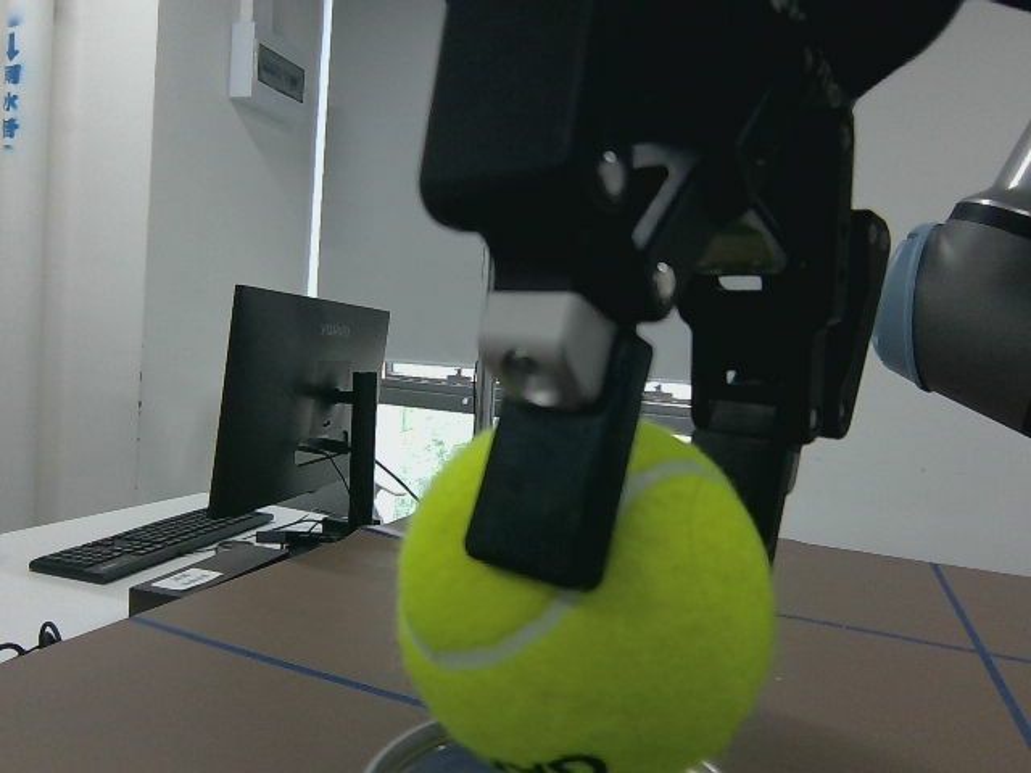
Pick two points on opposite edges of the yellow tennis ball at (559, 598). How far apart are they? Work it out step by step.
Physical size: about 6.1 cm
Endpoints: (398, 598), (772, 598)
Size in the image = 772 - 398 = 374 px
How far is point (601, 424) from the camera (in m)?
0.11
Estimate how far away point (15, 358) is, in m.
2.14
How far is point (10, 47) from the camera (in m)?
2.04
